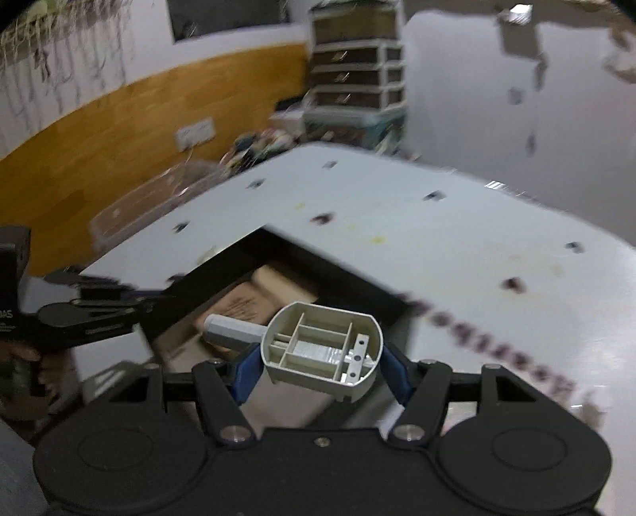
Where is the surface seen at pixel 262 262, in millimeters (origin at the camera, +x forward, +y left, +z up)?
(344, 73, 15)

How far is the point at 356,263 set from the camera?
1.204 feet

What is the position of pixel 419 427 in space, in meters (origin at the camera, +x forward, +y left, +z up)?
(0.057, -0.021, -0.034)

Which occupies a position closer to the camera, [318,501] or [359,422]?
[318,501]

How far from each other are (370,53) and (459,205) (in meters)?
0.793

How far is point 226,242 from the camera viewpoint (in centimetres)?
43.9

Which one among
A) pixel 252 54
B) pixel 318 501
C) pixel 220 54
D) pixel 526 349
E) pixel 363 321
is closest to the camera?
pixel 318 501

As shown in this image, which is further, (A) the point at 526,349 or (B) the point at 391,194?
(B) the point at 391,194

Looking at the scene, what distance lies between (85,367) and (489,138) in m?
1.322

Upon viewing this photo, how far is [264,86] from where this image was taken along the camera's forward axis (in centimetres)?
115.2

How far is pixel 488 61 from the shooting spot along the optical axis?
734 millimetres

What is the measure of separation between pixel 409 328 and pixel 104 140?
1143 mm

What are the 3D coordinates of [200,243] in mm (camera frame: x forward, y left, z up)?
(445, 198, 51)

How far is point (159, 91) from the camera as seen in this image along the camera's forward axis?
0.835m

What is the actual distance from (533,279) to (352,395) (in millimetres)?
319

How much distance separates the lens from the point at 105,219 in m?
0.686

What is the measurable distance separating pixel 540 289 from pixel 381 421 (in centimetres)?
25.1

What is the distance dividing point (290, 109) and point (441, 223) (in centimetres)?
114.4

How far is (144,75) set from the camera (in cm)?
75.4

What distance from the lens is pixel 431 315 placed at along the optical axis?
11.52 inches

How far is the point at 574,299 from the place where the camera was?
0.269 metres

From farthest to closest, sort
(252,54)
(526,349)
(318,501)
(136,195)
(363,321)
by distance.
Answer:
(252,54) > (136,195) > (526,349) > (363,321) > (318,501)

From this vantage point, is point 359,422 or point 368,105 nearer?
point 359,422
